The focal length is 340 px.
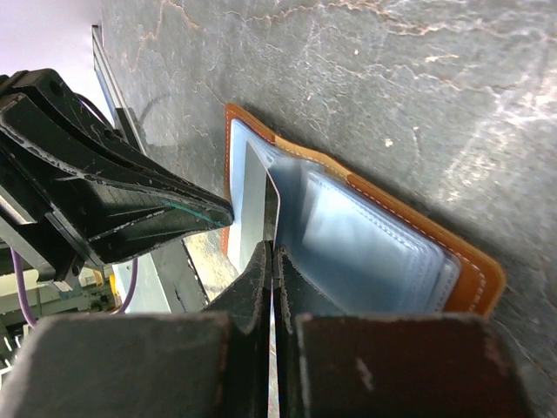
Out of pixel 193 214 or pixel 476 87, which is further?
pixel 193 214

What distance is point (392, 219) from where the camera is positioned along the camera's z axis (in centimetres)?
10.8

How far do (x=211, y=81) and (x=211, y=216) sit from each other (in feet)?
0.29

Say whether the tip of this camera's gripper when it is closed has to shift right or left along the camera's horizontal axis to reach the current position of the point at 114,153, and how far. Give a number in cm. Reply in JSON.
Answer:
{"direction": "left", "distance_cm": 8.3}

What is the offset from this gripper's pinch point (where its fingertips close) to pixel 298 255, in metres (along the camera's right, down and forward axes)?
(0.012, 0.003, 0.004)

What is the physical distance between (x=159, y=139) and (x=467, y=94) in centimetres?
30.2

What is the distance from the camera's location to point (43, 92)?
0.515 feet

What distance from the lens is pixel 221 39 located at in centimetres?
19.6

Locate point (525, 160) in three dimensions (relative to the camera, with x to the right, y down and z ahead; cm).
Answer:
(5.9, -1.2, 8.1)

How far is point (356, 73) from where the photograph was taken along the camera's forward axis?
0.389 feet

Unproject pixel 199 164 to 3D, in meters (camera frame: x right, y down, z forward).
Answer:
(-0.058, -0.035, 0.257)

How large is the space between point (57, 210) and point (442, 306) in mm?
174

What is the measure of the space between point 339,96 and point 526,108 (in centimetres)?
6.2

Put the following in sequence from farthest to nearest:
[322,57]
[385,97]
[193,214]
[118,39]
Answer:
[118,39]
[193,214]
[322,57]
[385,97]

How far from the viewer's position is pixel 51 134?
154 mm

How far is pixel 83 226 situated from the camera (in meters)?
0.18

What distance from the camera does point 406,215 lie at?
10.7cm

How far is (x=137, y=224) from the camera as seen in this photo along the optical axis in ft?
0.65

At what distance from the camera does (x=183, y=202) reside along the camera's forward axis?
0.19 meters

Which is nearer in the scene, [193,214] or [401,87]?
[401,87]

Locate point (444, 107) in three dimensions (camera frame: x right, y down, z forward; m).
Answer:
(0.047, -0.029, 0.095)

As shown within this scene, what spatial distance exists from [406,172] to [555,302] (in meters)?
0.05

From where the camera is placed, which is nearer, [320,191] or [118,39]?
[320,191]

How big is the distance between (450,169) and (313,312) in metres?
0.06

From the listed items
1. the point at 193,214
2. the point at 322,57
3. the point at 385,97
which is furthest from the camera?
the point at 193,214

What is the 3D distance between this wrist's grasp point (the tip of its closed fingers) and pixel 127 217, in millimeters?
93

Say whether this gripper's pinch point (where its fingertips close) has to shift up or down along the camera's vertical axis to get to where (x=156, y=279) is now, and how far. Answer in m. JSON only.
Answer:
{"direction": "down", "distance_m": 0.073}
